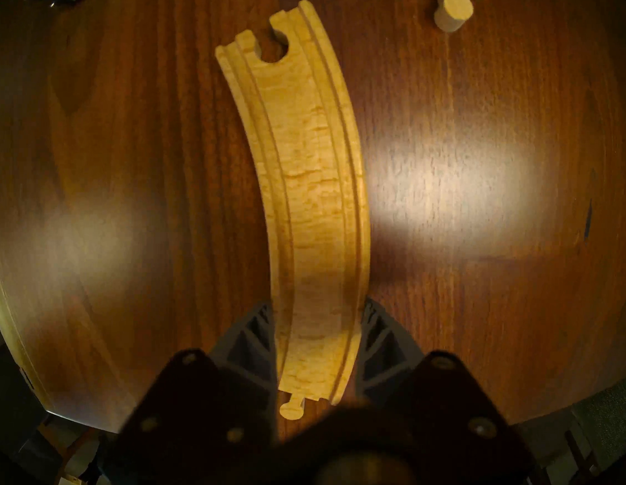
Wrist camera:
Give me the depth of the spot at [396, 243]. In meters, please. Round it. 0.12m.
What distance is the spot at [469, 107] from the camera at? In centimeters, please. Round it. 10cm.
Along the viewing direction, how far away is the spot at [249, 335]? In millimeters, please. 94mm.
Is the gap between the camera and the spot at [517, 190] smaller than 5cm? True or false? False.
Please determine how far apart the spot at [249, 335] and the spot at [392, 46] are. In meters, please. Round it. 0.12m.
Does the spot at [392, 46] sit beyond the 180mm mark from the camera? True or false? False.
